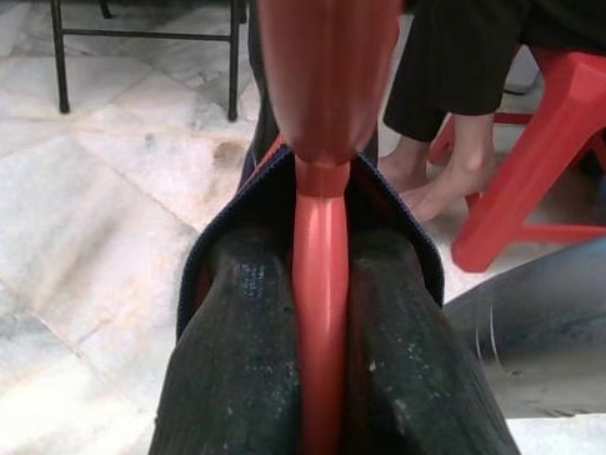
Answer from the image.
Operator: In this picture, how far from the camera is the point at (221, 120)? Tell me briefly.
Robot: The depth of the point at (221, 120) is 1175mm.
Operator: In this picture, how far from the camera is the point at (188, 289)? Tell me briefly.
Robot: The depth of the point at (188, 289) is 92mm.
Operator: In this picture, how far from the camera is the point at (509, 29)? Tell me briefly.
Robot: The depth of the point at (509, 29) is 715mm.
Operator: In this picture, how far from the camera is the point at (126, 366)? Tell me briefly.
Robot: The depth of the point at (126, 366) is 812mm.
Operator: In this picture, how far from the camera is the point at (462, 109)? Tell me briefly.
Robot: The depth of the point at (462, 109) is 806mm.
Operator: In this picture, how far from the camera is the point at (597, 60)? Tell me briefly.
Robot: The depth of the point at (597, 60) is 706mm.
